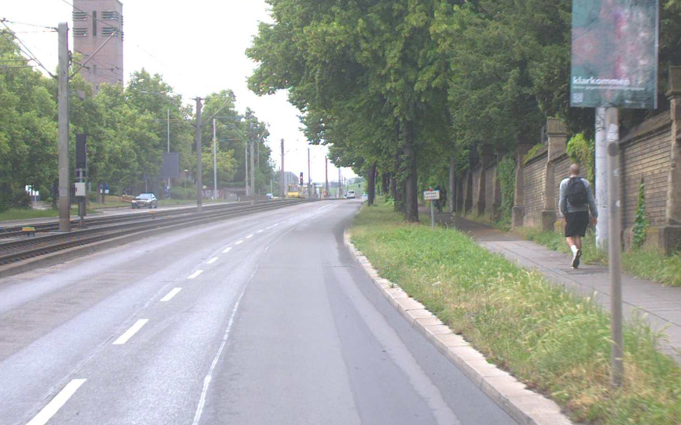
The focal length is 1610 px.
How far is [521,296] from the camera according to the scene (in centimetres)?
1752

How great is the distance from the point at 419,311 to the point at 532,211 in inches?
1212

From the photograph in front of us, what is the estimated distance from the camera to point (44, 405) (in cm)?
1178

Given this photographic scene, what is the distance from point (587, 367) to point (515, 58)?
3855 cm

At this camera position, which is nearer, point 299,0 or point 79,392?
point 79,392

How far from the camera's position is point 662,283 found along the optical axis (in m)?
23.8

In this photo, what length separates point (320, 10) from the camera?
2337 inches

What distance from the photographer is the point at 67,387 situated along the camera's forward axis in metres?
12.9

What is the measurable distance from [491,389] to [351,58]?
4415cm

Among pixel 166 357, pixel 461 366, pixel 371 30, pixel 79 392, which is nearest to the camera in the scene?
pixel 79 392

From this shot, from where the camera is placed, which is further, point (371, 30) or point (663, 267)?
point (371, 30)

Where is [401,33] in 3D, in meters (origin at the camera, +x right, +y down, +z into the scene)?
(2.12, -6.19, 55.96)

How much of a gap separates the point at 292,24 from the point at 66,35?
9075 mm

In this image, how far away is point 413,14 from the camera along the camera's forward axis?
5551 centimetres

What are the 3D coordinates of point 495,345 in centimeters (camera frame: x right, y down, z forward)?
(141, 120, 1463)

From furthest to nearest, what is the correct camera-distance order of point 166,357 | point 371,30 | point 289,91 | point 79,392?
point 289,91 → point 371,30 → point 166,357 → point 79,392

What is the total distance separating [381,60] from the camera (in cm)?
5475

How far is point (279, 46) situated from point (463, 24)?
13527 mm

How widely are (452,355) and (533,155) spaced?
35989mm

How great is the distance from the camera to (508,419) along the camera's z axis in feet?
36.1

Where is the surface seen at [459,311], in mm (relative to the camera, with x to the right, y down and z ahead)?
(1366, 1131, 18456)

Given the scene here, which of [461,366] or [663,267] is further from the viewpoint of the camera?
[663,267]

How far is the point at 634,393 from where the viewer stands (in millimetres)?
10600
